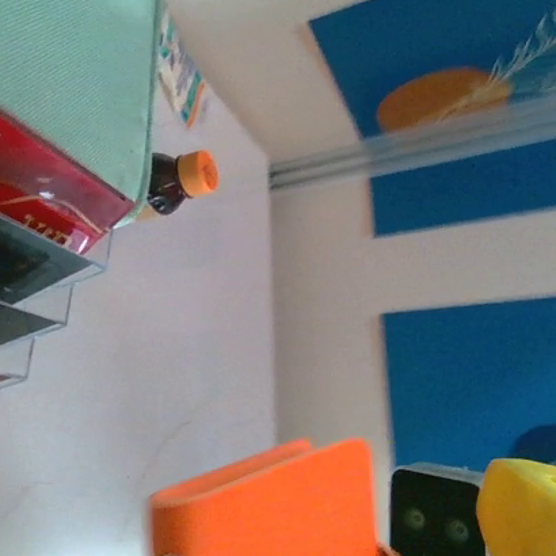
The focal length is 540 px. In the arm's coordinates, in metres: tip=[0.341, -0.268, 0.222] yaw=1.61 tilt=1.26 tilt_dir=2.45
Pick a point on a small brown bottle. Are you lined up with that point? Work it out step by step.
Small brown bottle: at (183, 176)
Where the gripper would land if lowered straight down: left of the picture
Offset right in the picture ≈ 0.180 m
Offset up in the picture ≈ 0.190 m
Picture right, in the arm's axes = (cos(yaw), sin(yaw)) = (cos(1.61), sin(1.61)) = (-0.039, 0.999)
Picture up, in the arm's axes = (-sin(yaw), cos(yaw)) = (-0.999, -0.039)
Move = offset right × picture right + offset up × picture up = 0.180 × (-0.039, 0.999) + 0.190 × (-0.999, -0.039) = (-0.197, 0.172) m
New position = tip + move = (0.341, -0.268) + (-0.197, 0.172) = (0.144, -0.096) m
Distance to move = √((-0.197)² + 0.172²) = 0.262 m
Lined up (within 0.02 m)? 0.262 ≥ 0.02, so no
